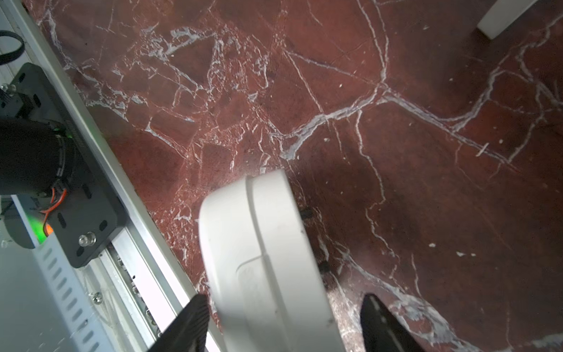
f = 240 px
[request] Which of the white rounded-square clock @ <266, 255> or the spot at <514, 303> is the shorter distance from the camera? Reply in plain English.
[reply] Comparing the white rounded-square clock @ <266, 255> and the spot at <514, 303>, the smaller distance from the camera belongs to the white rounded-square clock @ <266, 255>.
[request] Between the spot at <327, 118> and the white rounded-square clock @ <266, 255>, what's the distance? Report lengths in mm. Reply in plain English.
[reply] A straight line from the spot at <327, 118> to the white rounded-square clock @ <266, 255> would be 113 millimeters long.
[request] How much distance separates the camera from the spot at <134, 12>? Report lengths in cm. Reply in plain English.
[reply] The depth of the spot at <134, 12> is 22.2 centimeters.
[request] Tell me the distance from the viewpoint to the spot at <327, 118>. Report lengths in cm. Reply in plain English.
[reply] The distance between the lens and the spot at <327, 118> is 16.9 centimeters.
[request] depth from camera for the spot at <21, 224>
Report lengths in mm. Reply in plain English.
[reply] The camera is separated from the spot at <21, 224> by 262 millimeters.
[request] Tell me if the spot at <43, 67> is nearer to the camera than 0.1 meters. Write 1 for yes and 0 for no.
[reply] 0
